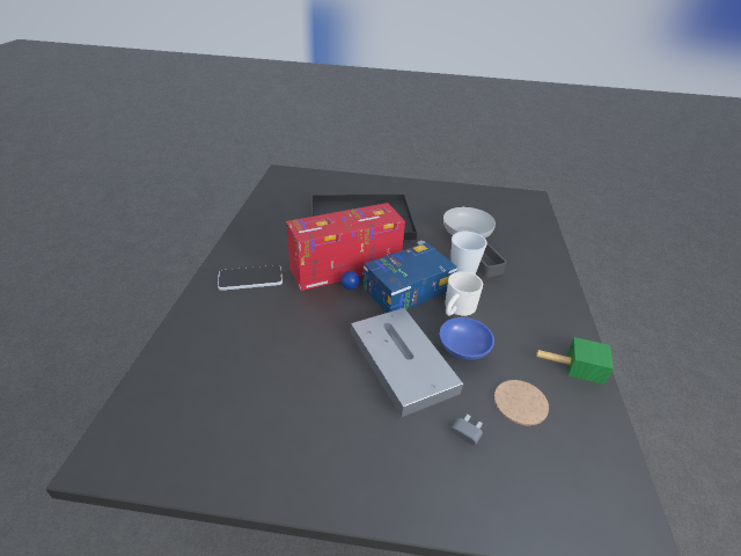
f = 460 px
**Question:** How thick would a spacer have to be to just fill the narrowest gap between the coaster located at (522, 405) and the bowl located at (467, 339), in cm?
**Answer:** 6 cm.

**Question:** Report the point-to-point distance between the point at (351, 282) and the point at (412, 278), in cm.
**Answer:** 14 cm.

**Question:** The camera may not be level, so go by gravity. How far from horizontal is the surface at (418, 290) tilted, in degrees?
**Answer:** 90 deg.

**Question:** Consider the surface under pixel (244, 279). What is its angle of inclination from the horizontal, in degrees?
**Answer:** 1 deg.

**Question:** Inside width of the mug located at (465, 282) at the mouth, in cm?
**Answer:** 7 cm.

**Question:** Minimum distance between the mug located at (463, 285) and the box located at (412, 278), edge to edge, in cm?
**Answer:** 1 cm.

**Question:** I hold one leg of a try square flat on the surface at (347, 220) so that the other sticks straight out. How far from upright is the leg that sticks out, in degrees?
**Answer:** 0 deg.

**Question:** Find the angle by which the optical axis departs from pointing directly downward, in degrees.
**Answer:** 52 deg.

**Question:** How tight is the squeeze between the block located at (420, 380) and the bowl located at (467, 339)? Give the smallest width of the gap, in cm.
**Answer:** 2 cm.

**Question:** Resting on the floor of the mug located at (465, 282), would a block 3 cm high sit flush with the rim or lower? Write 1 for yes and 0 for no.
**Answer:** 1

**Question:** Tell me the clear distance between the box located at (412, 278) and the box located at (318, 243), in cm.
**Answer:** 2 cm.

